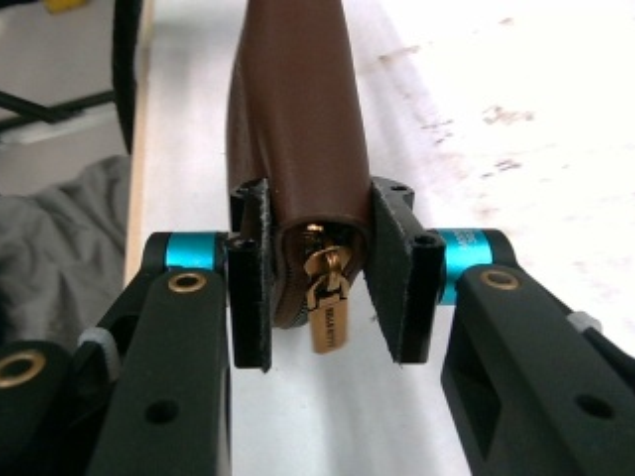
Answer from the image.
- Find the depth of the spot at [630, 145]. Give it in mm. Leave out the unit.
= 181
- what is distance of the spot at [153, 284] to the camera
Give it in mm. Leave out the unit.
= 72
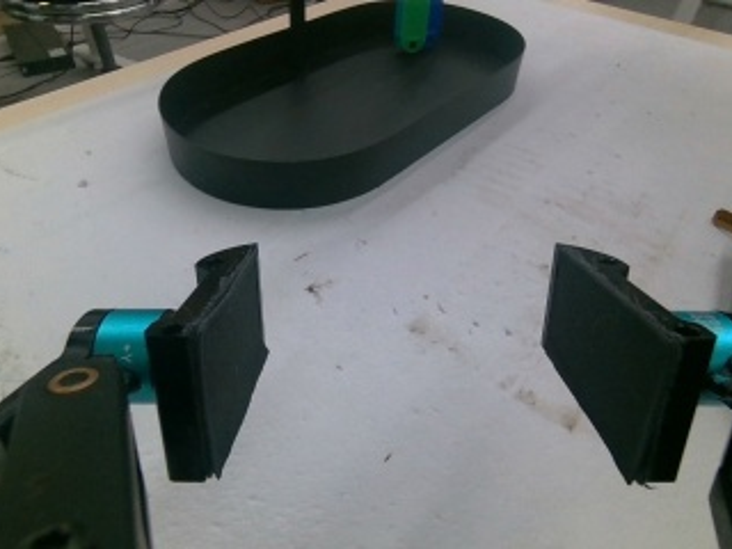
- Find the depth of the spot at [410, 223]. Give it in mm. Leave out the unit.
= 263
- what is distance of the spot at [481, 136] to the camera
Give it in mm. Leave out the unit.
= 332
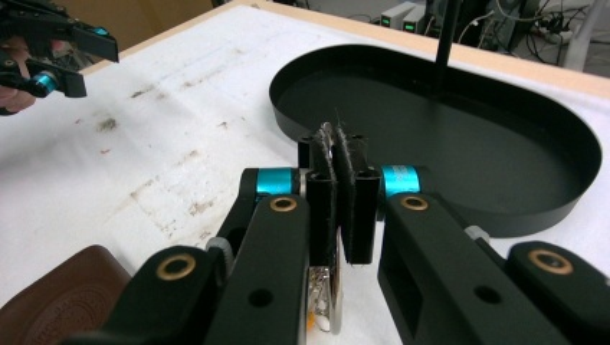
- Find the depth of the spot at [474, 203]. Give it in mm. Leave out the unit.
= 233
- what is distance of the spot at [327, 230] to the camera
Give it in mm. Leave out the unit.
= 91
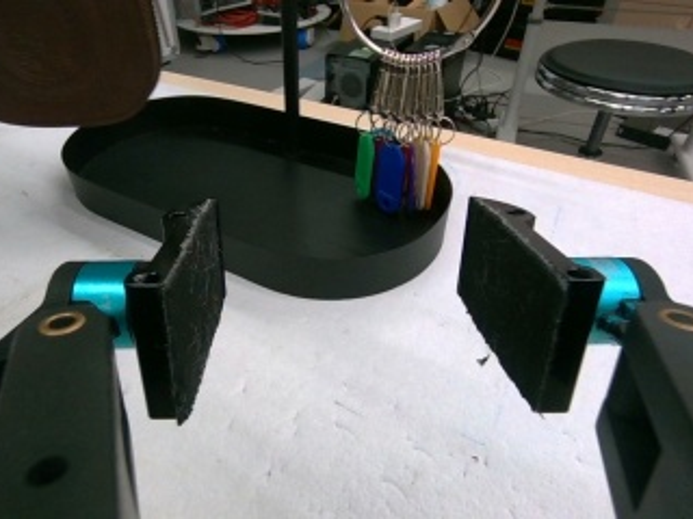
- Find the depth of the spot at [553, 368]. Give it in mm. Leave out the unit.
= 83
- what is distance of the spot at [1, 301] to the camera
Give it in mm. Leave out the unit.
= 249
